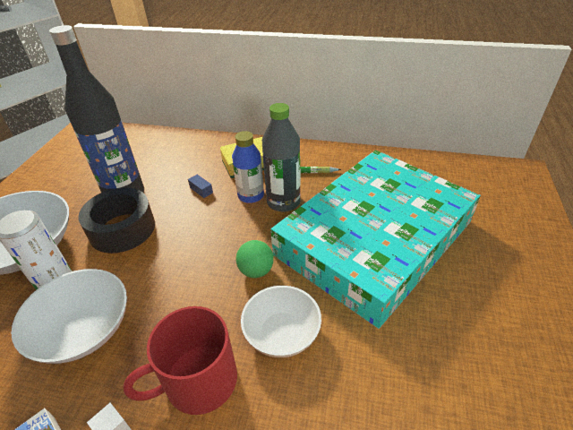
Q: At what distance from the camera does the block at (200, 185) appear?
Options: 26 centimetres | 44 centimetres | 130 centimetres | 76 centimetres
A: 76 centimetres
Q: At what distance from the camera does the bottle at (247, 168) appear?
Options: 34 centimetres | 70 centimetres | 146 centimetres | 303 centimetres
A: 70 centimetres
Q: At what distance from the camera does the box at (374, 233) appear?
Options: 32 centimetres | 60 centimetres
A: 60 centimetres
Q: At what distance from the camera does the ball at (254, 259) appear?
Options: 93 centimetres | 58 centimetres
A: 58 centimetres
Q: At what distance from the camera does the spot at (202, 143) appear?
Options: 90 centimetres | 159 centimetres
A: 90 centimetres
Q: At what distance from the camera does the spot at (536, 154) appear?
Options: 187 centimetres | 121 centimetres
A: 187 centimetres
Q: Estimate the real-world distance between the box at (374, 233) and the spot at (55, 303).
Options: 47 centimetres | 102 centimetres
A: 47 centimetres
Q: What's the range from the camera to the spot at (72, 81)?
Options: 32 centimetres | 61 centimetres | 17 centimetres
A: 61 centimetres
